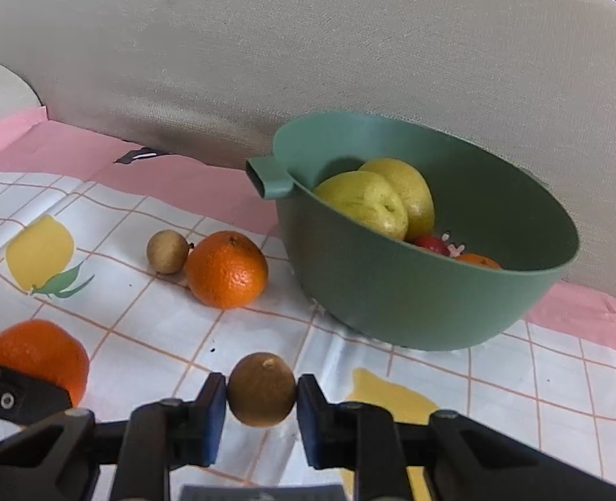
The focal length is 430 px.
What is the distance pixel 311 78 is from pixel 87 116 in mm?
260

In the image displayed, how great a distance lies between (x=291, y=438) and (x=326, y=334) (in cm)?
6.8

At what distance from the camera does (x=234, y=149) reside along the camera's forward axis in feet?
1.329

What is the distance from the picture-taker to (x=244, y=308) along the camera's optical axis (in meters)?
0.241

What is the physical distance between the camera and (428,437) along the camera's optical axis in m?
0.086

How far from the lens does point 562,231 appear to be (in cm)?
24.3

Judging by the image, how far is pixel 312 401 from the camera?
0.377 ft

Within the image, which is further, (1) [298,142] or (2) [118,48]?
(2) [118,48]

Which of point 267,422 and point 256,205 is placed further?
point 256,205

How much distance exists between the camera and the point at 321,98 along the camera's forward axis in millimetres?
373

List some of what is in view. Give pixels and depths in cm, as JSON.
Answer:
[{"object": "green bowl", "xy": [432, 297], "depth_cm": 18.7}]

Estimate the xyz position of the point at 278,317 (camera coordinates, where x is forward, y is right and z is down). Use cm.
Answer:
(23.9, -1.6, 3.7)

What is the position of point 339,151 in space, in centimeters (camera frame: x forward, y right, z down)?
(31.9, 2.4, -7.4)

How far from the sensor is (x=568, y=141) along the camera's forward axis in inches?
13.27

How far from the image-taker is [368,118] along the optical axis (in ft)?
1.050

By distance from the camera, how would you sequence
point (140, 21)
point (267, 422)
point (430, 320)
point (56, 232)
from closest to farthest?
point (267, 422)
point (430, 320)
point (56, 232)
point (140, 21)

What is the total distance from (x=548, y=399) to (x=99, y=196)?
34.1 centimetres

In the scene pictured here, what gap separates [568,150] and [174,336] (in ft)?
1.179
